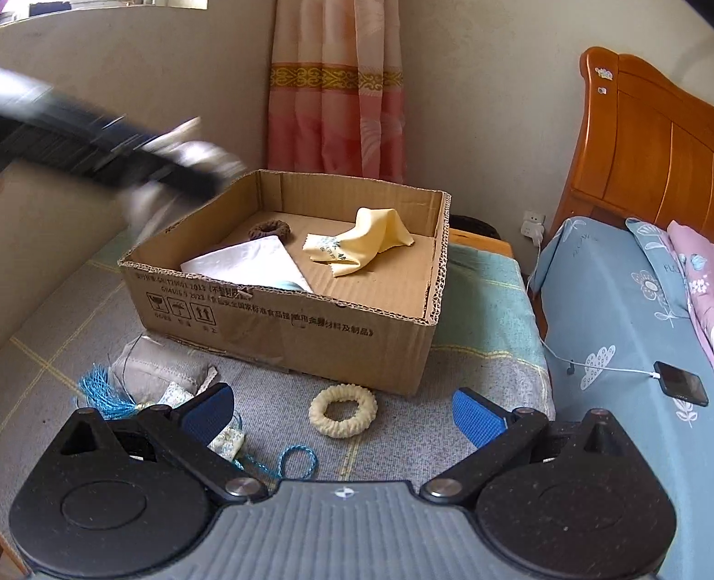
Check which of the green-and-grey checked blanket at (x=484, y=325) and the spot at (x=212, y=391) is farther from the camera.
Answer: The green-and-grey checked blanket at (x=484, y=325)
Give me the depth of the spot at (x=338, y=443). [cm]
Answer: 21.5 centimetres
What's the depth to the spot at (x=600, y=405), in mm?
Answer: 533 millimetres
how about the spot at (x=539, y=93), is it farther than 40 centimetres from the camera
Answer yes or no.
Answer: Yes
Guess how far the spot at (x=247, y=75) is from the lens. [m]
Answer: 0.661 metres
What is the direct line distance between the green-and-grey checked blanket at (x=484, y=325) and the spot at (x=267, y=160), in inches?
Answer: 30.2 inches
